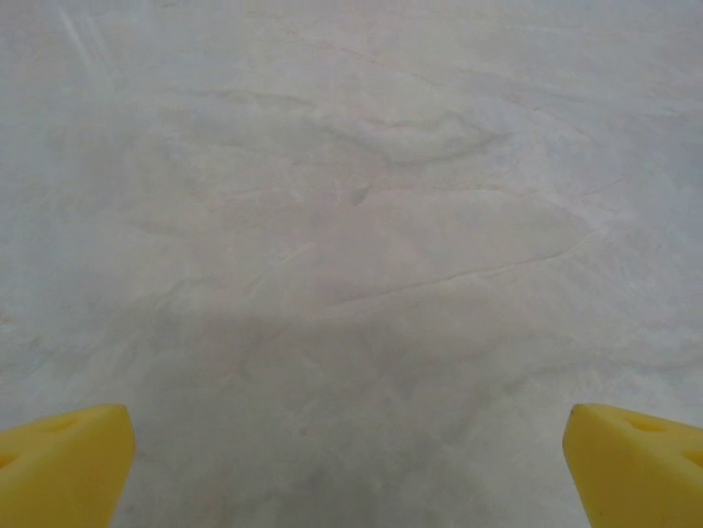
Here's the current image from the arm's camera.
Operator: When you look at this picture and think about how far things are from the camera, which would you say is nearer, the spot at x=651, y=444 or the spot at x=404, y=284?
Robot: the spot at x=651, y=444
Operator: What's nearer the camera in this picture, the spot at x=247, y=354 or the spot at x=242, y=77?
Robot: the spot at x=247, y=354
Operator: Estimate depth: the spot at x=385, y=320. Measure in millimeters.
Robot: around 164 millimetres
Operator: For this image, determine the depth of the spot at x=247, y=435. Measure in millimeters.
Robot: around 143 millimetres
